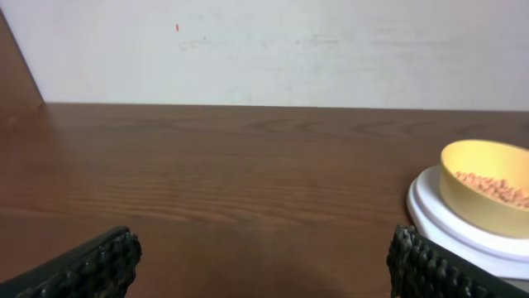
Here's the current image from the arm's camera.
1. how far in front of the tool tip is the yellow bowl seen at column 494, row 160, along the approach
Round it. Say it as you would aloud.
Eight inches
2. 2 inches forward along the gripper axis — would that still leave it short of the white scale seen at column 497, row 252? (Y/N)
Y
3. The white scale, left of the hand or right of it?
Right
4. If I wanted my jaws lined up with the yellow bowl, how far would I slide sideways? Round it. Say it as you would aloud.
Right: ten inches
